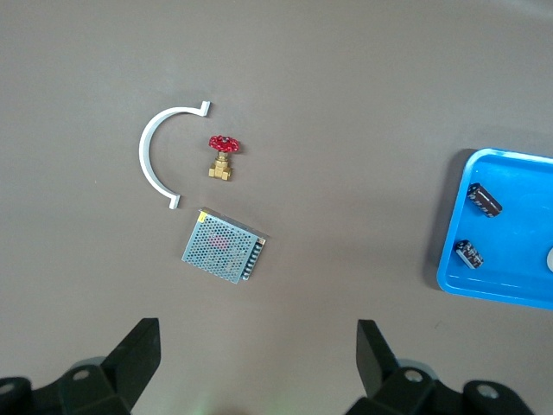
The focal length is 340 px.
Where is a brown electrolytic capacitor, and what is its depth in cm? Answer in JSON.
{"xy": [477, 194], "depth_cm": 57.2}
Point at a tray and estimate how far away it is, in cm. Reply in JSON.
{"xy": [513, 241], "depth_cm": 61.1}
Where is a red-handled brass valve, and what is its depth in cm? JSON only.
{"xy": [225, 144], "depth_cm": 55.9}
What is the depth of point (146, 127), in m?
0.58
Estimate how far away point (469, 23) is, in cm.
55.1
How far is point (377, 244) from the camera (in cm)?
62.2
